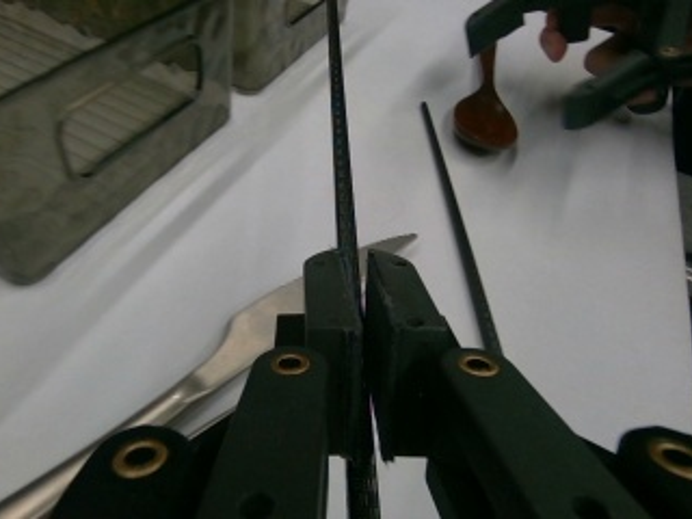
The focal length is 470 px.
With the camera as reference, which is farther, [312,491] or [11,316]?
[11,316]

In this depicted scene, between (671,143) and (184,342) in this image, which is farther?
(671,143)

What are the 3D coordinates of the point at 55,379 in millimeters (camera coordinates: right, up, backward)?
(-103, -42, -158)

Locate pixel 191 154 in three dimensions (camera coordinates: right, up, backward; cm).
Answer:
(-8.2, 5.6, -24.4)

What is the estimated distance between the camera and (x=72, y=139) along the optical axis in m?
0.232

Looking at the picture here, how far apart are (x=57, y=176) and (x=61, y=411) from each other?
84 millimetres

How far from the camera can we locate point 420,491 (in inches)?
6.32

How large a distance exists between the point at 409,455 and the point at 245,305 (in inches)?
5.03

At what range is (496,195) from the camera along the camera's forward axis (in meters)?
0.270

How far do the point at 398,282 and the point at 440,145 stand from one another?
0.214 meters

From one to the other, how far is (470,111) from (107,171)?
0.215 meters

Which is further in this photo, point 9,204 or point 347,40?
point 347,40

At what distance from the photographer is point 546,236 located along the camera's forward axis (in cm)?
25.6

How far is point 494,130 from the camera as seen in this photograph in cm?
28.7

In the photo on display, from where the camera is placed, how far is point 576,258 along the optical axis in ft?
0.820

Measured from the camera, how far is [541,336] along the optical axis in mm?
214

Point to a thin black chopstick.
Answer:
(338, 141)

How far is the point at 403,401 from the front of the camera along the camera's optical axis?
79 mm
